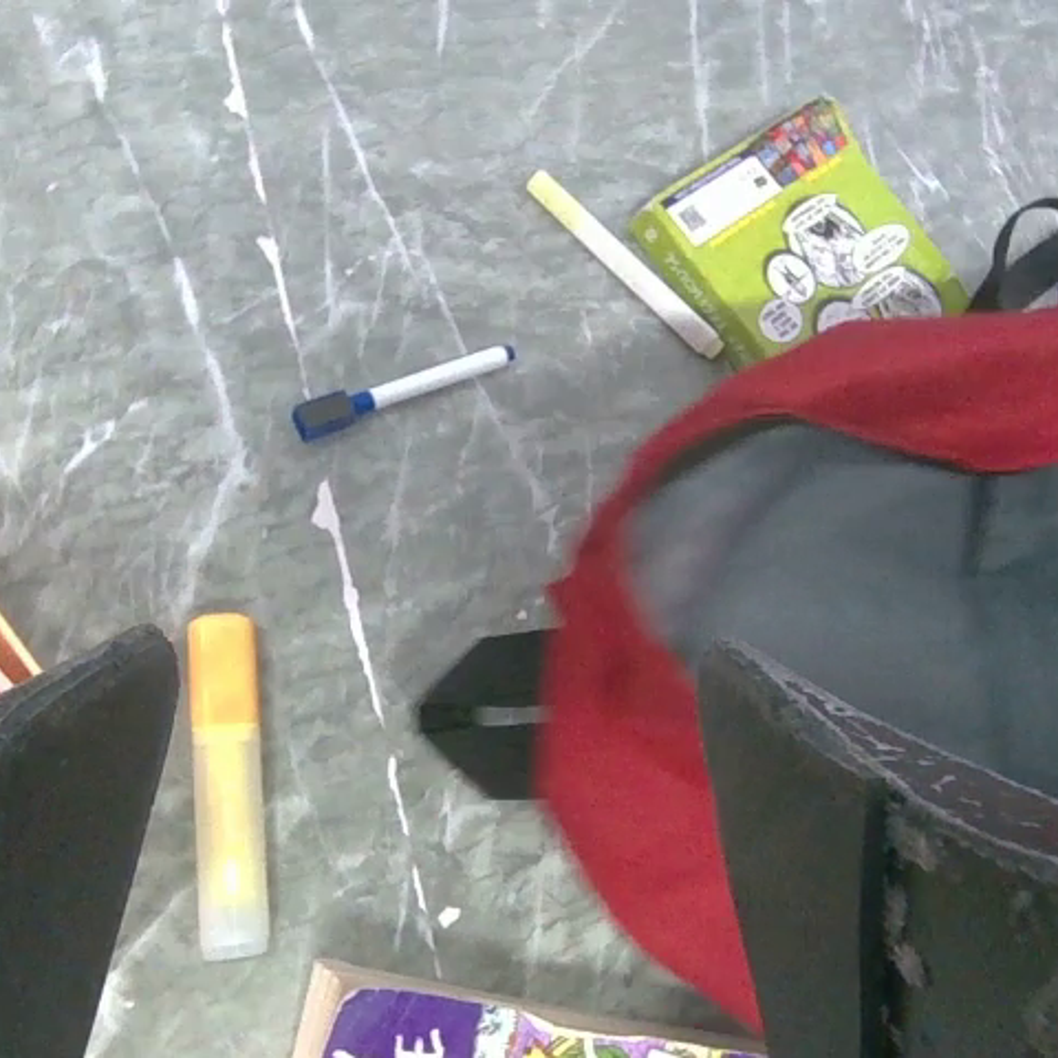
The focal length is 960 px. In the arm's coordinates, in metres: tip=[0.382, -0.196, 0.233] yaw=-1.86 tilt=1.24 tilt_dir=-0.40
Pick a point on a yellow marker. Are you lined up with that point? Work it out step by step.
Yellow marker: at (225, 783)
Where the gripper would land if it went straight down: (267, 765)
Error right in the image ~ -0.014 m
Error up in the image ~ -0.007 m
Image right, in the arm's axes = (cos(yaw), sin(yaw)) = (cos(-1.86), sin(-1.86)) = (-0.285, -0.958)
Image up, in the arm's axes = (-sin(yaw), cos(yaw)) = (0.958, -0.285)
Move = error right * image right + error up * image up = -0.014 * (-0.285, -0.958) + (-0.007) * (0.958, -0.285) = (-0.003, 0.015) m
New position = tip + move = (0.382, -0.196) + (-0.003, 0.015) = (0.379, -0.181) m
Length of the move = sqrt((-0.003)**2 + 0.015**2) = 0.015 m
Lined up (within 0.02 m)? 0.015 < 0.02, so yes
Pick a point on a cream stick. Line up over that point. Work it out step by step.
Cream stick: at (622, 263)
Where the gripper would land if it went straight down: (267, 765)
Error right in the image ~ 0.147 m
Error up in the image ~ 0.241 m
Image right, in the arm's axes = (cos(yaw), sin(yaw)) = (cos(-1.86), sin(-1.86)) = (-0.285, -0.958)
Image up, in the arm's axes = (-sin(yaw), cos(yaw)) = (0.958, -0.285)
Move = error right * image right + error up * image up = 0.147 * (-0.285, -0.958) + 0.241 * (0.958, -0.285) = (0.189, -0.210) m
New position = tip + move = (0.382, -0.196) + (0.189, -0.210) = (0.571, -0.406) m
Length of the move = sqrt(0.189**2 + (-0.210)**2) = 0.283 m
Lined up before moving (within 0.02 m)? 0.283 >= 0.02, so no
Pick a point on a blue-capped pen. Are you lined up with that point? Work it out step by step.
Blue-capped pen: at (400, 391)
Where the gripper would land if it went straight down: (267, 765)
Error right in the image ~ 0.042 m
Error up in the image ~ 0.157 m
Image right, in the arm's axes = (cos(yaw), sin(yaw)) = (cos(-1.86), sin(-1.86)) = (-0.285, -0.958)
Image up, in the arm's axes = (-sin(yaw), cos(yaw)) = (0.958, -0.285)
Move = error right * image right + error up * image up = 0.042 * (-0.285, -0.958) + 0.157 * (0.958, -0.285) = (0.138, -0.085) m
New position = tip + move = (0.382, -0.196) + (0.138, -0.085) = (0.520, -0.281) m
Length of the move = sqrt(0.138**2 + (-0.085)**2) = 0.162 m
Lined up (within 0.02 m)? 0.162 >= 0.02, so no
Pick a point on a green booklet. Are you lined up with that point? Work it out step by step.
Green booklet: at (796, 228)
Where the gripper would land if it went straight down: (267, 765)
Error right in the image ~ 0.235 m
Error up in the image ~ 0.270 m
Image right, in the arm's axes = (cos(yaw), sin(yaw)) = (cos(-1.86), sin(-1.86)) = (-0.285, -0.958)
Image up, in the arm's axes = (-sin(yaw), cos(yaw)) = (0.958, -0.285)
Move = error right * image right + error up * image up = 0.235 * (-0.285, -0.958) + 0.270 * (0.958, -0.285) = (0.192, -0.302) m
New position = tip + move = (0.382, -0.196) + (0.192, -0.302) = (0.574, -0.498) m
Length of the move = sqrt(0.192**2 + (-0.302)**2) = 0.358 m
Lined up (within 0.02 m)? 0.358 >= 0.02, so no
